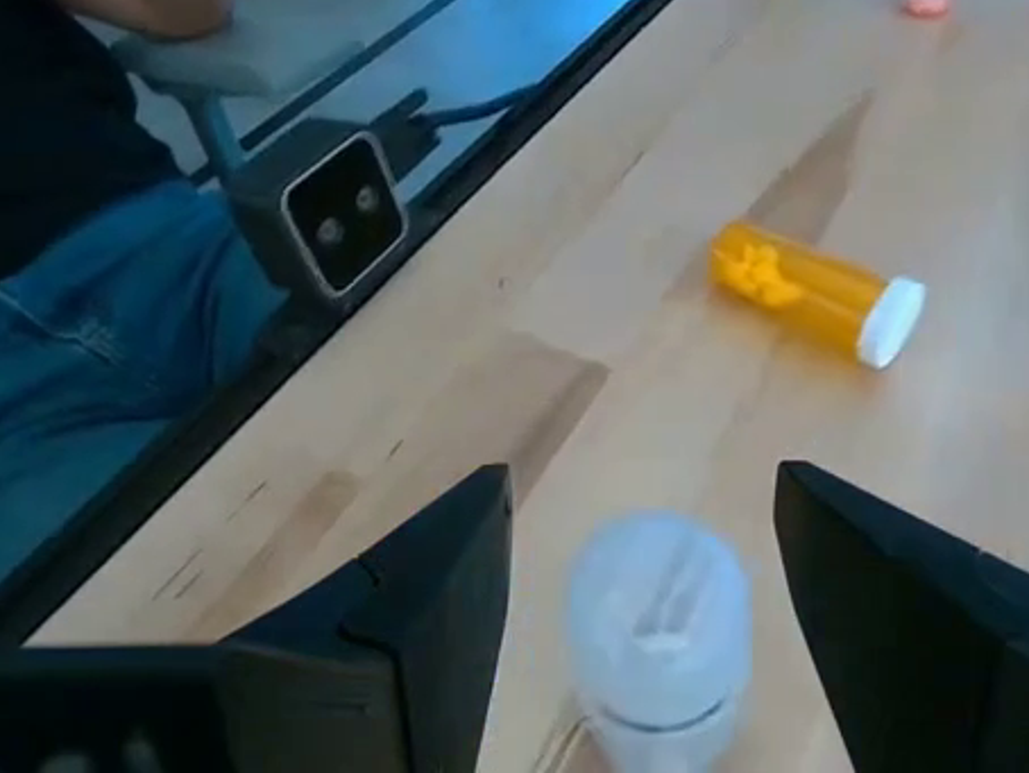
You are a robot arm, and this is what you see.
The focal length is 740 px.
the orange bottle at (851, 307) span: 6.5 cm
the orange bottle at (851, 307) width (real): 2.4 cm
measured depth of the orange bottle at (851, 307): 21.5 cm
